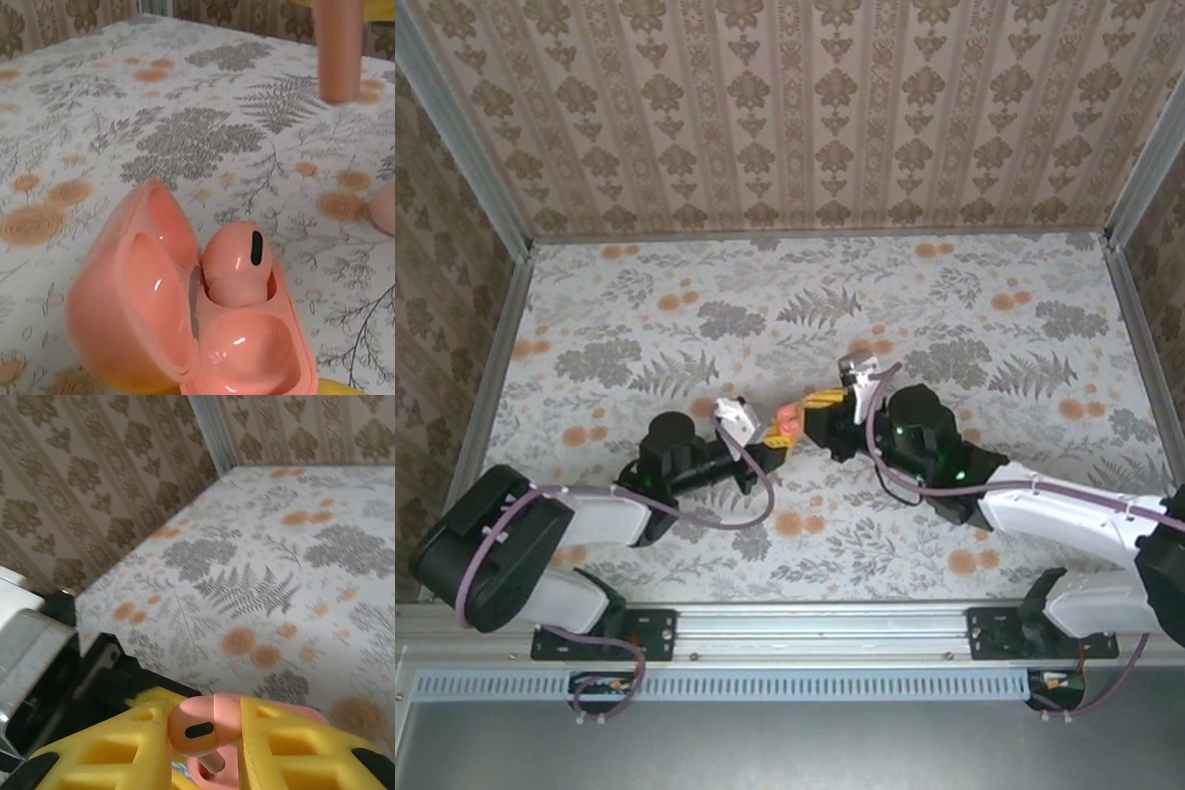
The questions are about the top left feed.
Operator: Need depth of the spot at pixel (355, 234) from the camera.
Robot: 31.8 cm
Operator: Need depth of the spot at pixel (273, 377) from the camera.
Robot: 7.5 cm
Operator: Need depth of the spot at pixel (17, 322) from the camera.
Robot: 26.2 cm
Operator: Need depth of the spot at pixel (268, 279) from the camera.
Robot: 9.6 cm
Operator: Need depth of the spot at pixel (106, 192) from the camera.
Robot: 36.6 cm
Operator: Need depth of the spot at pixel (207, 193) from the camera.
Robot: 36.3 cm
